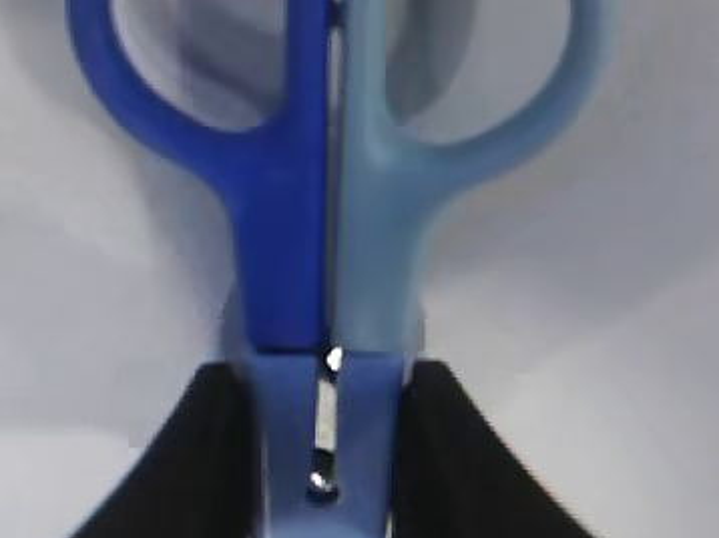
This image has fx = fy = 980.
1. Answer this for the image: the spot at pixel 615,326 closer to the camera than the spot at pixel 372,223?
No.
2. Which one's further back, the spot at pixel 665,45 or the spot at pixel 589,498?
The spot at pixel 589,498.
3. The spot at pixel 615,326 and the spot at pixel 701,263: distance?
1.3 cm.
